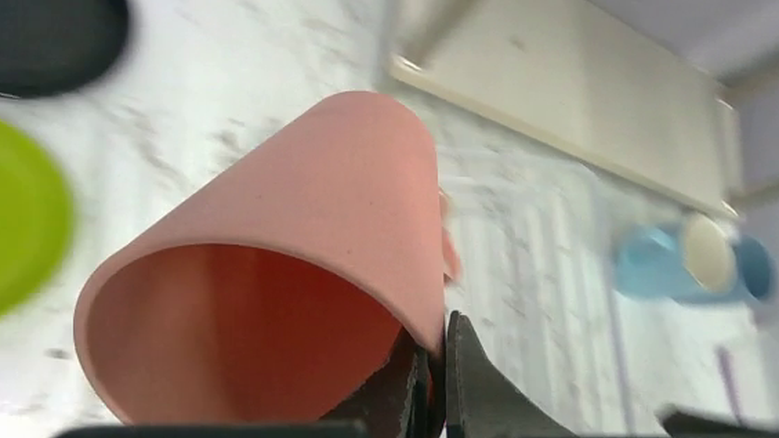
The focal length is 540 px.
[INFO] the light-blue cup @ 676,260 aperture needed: 8 cm
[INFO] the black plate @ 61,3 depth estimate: 40 cm
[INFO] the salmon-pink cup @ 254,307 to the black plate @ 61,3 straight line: 38 cm
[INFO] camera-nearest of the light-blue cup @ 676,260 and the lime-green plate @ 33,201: the lime-green plate
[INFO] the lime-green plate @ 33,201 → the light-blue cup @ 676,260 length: 55 cm
